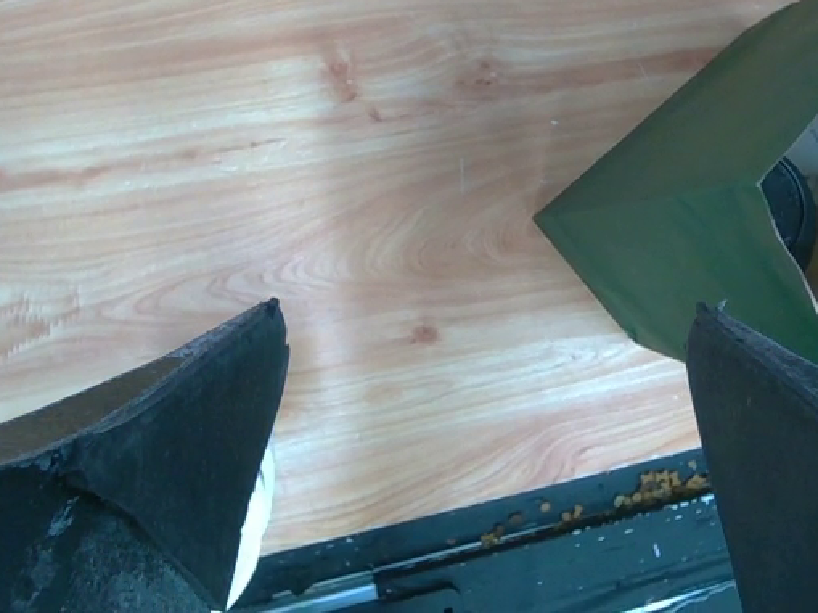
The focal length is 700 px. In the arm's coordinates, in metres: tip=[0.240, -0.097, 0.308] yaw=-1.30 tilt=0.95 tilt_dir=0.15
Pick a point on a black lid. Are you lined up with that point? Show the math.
Black lid: at (785, 189)
Where the gripper would land if lowered vertically: (405, 283)
Gap right in the image ≈ 0.178 m
Gap up in the image ≈ 0.052 m
Image right, in the arm's axes = (cos(yaw), sin(yaw)) = (cos(-1.30), sin(-1.30)) = (0.267, -0.964)
Image up, in the arm's axes = (-sin(yaw), cos(yaw)) = (0.964, 0.267)
Move = gap right * image right + gap up * image up = 0.178 * (0.267, -0.964) + 0.052 * (0.964, 0.267) = (0.098, -0.158) m
Target = tip + move = (0.240, -0.097) + (0.098, -0.158) = (0.338, -0.255) m
Distance to move = sqrt(0.098^2 + (-0.158)^2) = 0.186 m
Lined up (within 0.02 m)? 0.186 >= 0.02, so no
